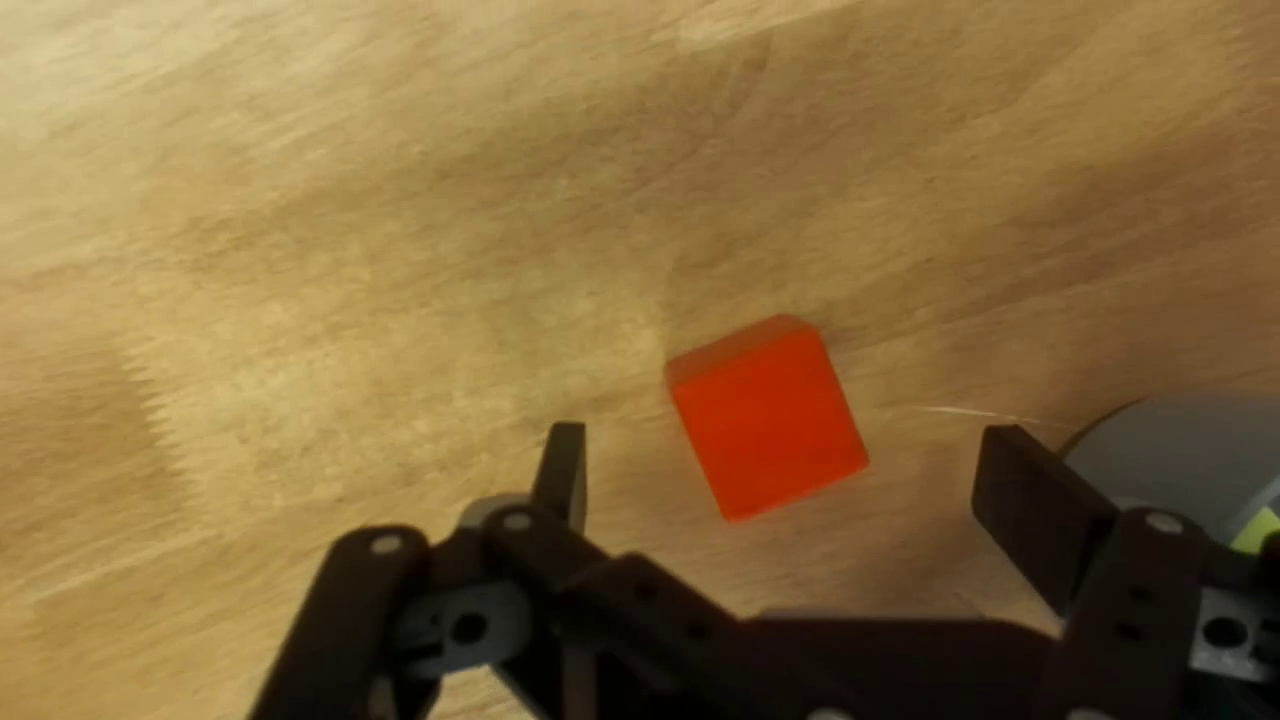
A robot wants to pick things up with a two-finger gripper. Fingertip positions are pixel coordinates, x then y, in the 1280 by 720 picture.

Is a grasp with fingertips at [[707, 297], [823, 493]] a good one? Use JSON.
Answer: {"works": true}

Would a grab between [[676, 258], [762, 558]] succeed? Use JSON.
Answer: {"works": true}

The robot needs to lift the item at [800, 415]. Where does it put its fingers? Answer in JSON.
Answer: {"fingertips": [[641, 450], [861, 357]]}

